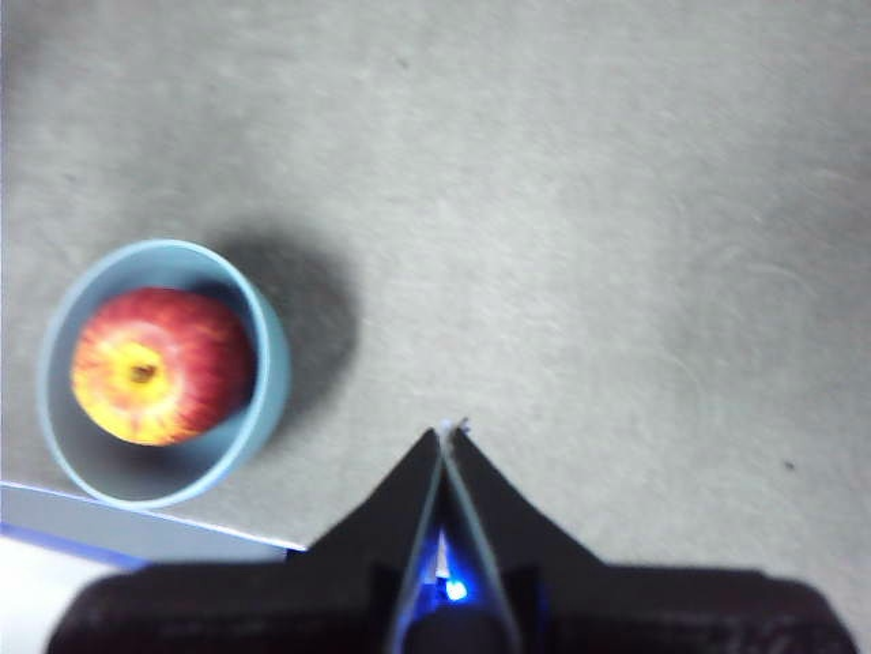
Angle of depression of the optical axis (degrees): 72 deg
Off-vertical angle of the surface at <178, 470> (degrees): 29 deg
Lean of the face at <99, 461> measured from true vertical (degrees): 17 deg
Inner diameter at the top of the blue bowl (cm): 10.9 cm
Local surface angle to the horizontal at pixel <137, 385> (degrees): 16 deg
